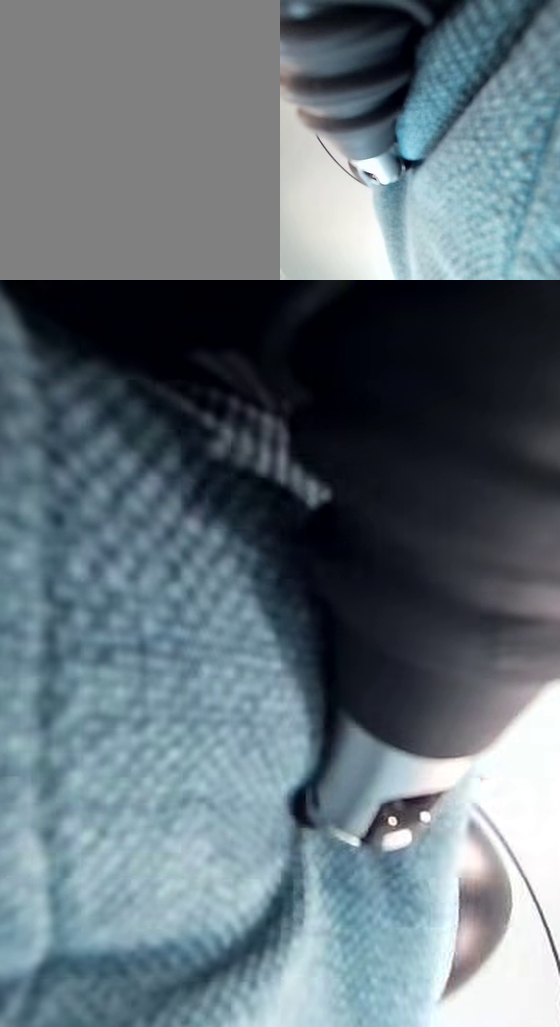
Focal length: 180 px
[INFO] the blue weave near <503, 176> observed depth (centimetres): 5.1
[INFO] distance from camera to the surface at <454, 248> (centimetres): 7.0
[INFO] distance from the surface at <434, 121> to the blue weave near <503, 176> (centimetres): 3.0
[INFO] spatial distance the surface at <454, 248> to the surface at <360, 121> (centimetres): 6.4
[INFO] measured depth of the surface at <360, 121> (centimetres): 7.1
